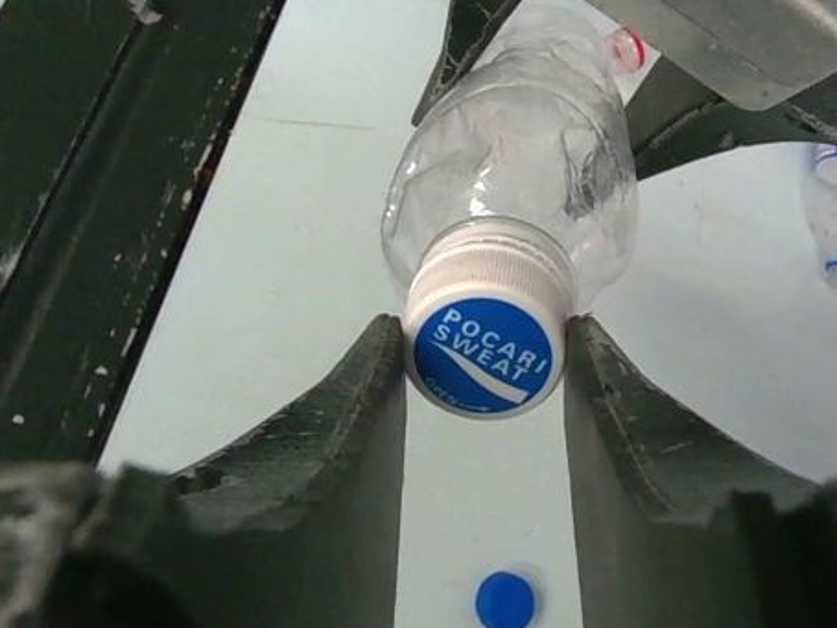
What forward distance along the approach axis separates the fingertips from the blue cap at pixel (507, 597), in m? 0.037 m
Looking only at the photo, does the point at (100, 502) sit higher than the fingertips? no
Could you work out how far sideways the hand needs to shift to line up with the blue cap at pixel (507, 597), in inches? right 0.4 in
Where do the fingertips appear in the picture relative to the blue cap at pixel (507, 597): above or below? above
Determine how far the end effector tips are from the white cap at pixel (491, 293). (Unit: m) 0.018 m
